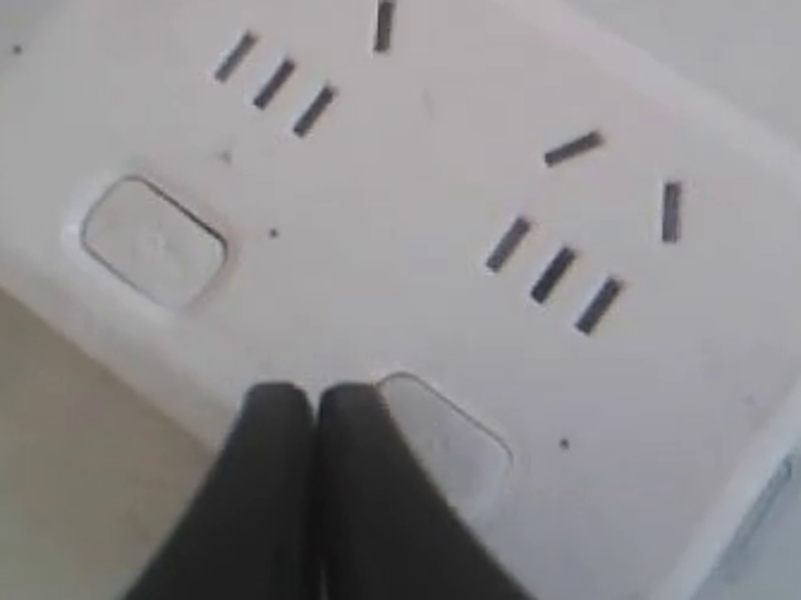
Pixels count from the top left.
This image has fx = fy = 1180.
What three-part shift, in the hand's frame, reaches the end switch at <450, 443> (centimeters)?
The gripper-frame move from the fingertips to the end switch at <450, 443> is 1.8 centimetres right, 0.3 centimetres up and 1.2 centimetres forward.
